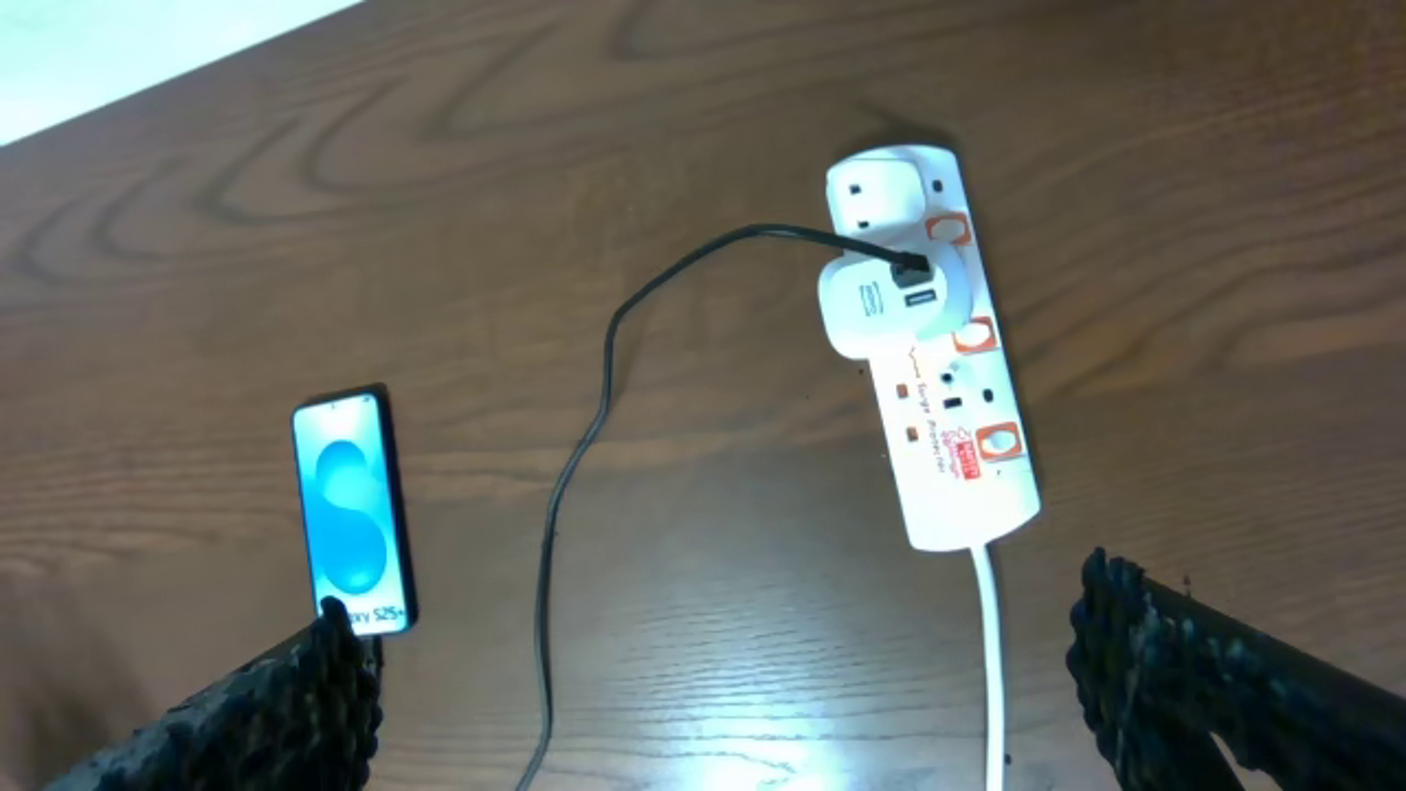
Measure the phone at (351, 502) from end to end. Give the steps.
Physical size ~ 16.0 cm
Edges: (337, 394), (369, 634)
Size in pixels = sqrt((369 - 337)**2 + (634 - 394)**2) = 242 px
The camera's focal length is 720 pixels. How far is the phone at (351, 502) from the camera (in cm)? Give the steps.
Depth = focal length * physical size / size in pixels = 720 * 16.0 / 242 = 47.6 cm
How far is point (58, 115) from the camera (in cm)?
56.3
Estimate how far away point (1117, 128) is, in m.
0.361
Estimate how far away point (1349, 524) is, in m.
0.329
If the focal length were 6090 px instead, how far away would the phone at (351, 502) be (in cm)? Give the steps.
Depth = focal length * physical size / size in pixels = 6090 * 16.0 / 242 = 402.6 cm
